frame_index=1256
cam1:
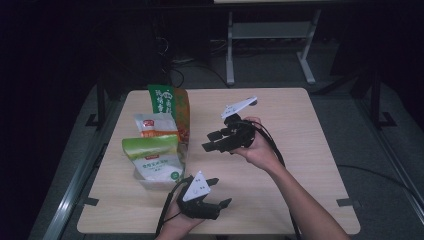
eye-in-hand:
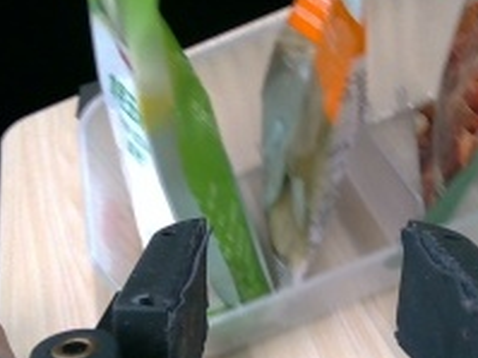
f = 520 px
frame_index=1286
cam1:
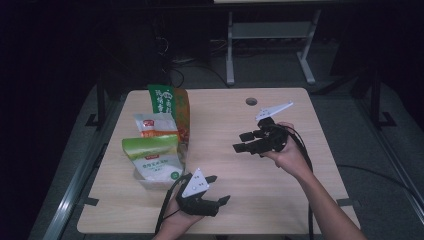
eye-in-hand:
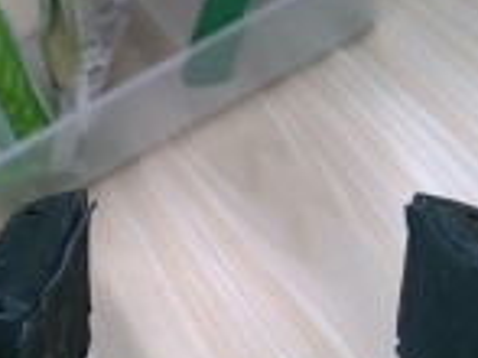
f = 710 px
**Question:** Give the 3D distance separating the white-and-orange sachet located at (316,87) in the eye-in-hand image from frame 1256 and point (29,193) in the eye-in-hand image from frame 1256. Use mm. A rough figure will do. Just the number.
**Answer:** 278

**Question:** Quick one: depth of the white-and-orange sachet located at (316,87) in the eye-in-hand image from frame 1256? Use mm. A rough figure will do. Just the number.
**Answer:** 232

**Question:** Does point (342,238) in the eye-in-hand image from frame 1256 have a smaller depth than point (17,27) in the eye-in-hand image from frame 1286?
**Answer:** yes

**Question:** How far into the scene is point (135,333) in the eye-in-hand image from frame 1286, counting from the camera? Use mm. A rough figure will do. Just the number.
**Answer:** 272

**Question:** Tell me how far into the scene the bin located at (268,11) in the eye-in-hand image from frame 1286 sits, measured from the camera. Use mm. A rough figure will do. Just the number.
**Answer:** 287

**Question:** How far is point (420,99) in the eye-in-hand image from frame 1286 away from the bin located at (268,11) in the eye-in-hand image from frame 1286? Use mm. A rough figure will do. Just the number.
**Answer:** 77

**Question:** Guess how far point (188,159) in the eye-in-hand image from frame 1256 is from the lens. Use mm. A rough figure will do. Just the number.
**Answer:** 222

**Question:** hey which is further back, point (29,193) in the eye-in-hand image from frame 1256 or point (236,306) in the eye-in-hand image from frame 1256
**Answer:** point (29,193) in the eye-in-hand image from frame 1256

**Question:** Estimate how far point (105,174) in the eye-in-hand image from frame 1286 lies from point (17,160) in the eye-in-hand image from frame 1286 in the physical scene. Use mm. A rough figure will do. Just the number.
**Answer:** 50

